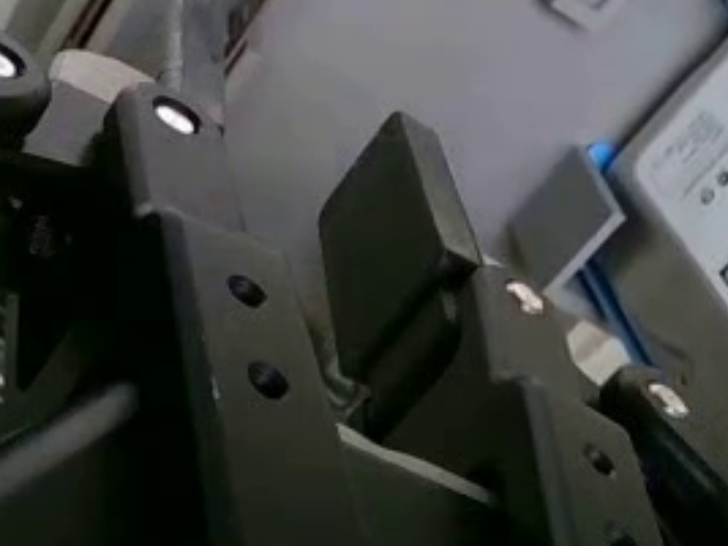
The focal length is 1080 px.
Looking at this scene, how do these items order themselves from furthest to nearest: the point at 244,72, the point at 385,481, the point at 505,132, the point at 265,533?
the point at 505,132 → the point at 244,72 → the point at 385,481 → the point at 265,533

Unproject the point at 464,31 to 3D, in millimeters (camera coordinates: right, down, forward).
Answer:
(28, -67, 300)

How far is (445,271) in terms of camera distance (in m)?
0.13

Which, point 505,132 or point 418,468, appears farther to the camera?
point 505,132

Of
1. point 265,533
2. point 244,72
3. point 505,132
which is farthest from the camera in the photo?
point 505,132

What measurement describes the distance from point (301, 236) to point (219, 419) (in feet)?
0.86

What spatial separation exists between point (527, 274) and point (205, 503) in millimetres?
274

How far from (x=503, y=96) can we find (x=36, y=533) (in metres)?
0.26

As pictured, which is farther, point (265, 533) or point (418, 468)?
point (418, 468)

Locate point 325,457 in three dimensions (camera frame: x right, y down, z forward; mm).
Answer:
(-3, 13, 78)

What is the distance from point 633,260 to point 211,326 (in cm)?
23.4

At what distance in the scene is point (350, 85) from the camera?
1.005 ft

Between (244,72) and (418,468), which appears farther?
(244,72)

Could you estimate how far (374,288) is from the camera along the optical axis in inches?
5.42

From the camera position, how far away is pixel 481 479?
0.10 m

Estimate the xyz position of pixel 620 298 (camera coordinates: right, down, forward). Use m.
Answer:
(0.068, 0.006, 0.301)

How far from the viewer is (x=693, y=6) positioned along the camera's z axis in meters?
0.30

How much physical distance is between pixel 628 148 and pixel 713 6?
4.6 cm

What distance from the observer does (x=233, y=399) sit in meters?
0.08

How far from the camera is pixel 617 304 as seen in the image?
0.984 feet

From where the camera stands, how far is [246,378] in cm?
8.0

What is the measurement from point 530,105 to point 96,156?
22.4cm

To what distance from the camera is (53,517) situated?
70 mm
